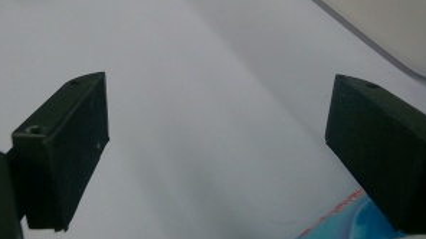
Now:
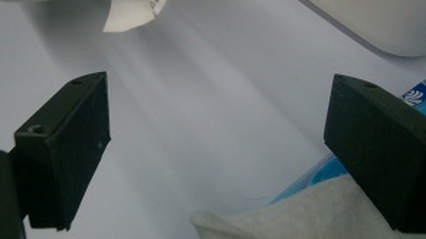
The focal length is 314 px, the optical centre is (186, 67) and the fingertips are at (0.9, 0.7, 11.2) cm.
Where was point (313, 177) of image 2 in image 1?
[356, 217]
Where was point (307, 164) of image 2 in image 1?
[339, 193]
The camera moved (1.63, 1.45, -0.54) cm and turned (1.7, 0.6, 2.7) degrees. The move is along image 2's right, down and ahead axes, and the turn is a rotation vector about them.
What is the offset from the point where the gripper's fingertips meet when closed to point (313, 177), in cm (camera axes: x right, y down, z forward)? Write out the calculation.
Match in image 1: (356, 217)
Lens distortion: small
Corrected for the turn = (356, 217) rotated by (-1.7, -0.6, -2.7) degrees = (361, 219)
Disparity in x = 361 - 313 = 48 px
Pixels from centre = 361 - 186 = 175 px
Depth = (focal length × move right - pixels from centre × move ahead) / disparity = (314 × 1.63 - 175 × (-0.54)) / 48 = (511.82 - (-94.5)) / 48 = 606.32 / 48 = 12.6 cm
Right of the camera = (x - centre x) × depth / focal length = (313 - 186) × 12.6 / 314 = 5.1 cm
Down from the camera = (y - centre y) × depth / focal length = (177 - 67) × 12.6 / 314 = 4.4 cm
Offset = (right, down, depth) - fingertips = (5.1, 4.4, 12.6) - (0.9, 0.7, 11.2) = (4.2, 3.7, 1.4) cm
Would the fingertips close on that exact spot? no
